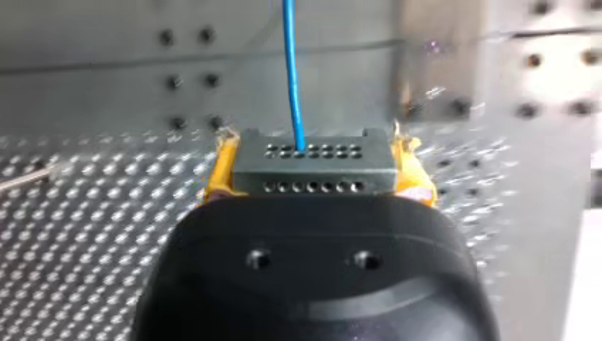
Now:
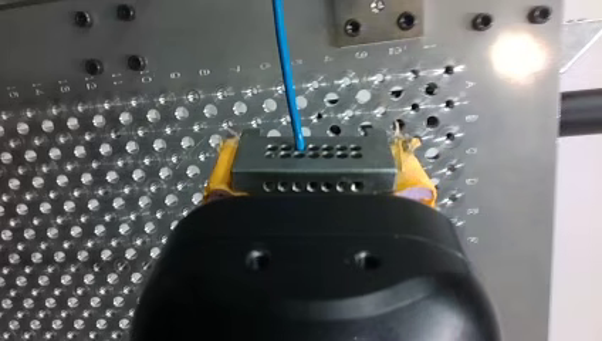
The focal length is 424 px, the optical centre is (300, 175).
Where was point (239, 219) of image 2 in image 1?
on the gripper
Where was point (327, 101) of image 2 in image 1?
hidden
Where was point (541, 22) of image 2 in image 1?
[578, 116]
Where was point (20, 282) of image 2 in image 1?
[95, 298]
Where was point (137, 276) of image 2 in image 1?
hidden
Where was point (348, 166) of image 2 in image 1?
moved
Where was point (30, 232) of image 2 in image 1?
[108, 257]
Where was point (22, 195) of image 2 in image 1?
[104, 225]
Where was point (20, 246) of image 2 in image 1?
[98, 268]
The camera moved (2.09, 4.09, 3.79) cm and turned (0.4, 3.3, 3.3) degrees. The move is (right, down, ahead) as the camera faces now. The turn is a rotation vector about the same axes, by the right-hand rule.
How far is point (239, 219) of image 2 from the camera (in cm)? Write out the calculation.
In image 1: it moves with the camera, so can't triangulate
Depth ≈ 8.2 cm
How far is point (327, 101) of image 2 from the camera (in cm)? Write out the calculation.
In image 1: hidden, so can't triangulate
Depth ≈ 26.9 cm
